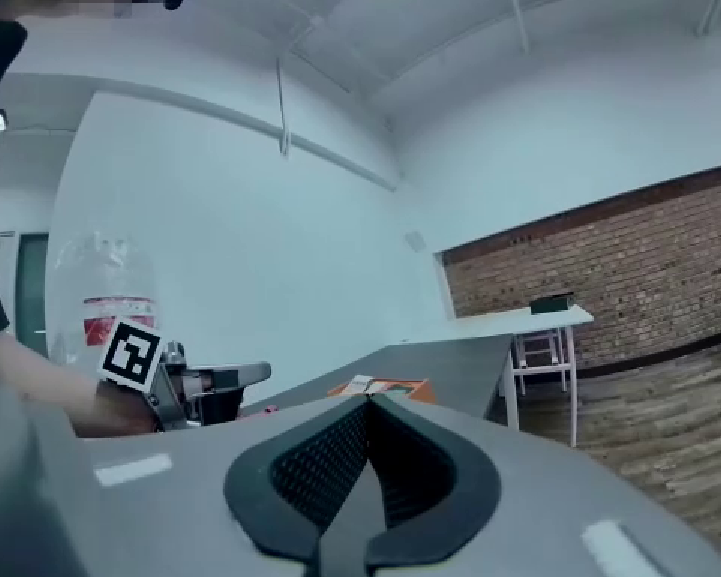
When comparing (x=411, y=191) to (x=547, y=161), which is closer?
(x=547, y=161)

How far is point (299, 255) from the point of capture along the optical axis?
1.123 m

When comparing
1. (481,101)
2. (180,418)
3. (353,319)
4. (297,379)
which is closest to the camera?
(180,418)

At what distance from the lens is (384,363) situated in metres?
1.047

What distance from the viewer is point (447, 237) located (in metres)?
1.939

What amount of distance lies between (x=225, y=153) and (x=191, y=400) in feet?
3.741

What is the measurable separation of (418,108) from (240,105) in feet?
6.110

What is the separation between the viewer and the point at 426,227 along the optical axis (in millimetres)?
2056

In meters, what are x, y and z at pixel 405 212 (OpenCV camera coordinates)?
(0.425, -0.734, 2.075)

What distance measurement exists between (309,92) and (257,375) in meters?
1.970

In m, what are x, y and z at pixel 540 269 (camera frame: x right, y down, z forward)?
(1.486, -0.166, 1.557)

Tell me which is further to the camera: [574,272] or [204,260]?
[574,272]

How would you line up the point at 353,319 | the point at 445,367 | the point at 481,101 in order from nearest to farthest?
the point at 445,367, the point at 353,319, the point at 481,101

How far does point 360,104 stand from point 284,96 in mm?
1074

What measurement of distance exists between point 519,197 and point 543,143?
0.512 metres

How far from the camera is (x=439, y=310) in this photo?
1.934 meters

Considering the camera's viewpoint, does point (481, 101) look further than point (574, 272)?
Yes

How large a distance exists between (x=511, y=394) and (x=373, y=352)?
2.561 ft

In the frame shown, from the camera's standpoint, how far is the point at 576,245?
1.349 meters

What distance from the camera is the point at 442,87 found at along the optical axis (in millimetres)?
1769

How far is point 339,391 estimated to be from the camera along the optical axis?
22.90 inches

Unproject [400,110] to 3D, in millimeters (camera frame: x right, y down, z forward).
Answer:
(420, -1967, 2092)

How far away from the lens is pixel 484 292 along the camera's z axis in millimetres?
1877
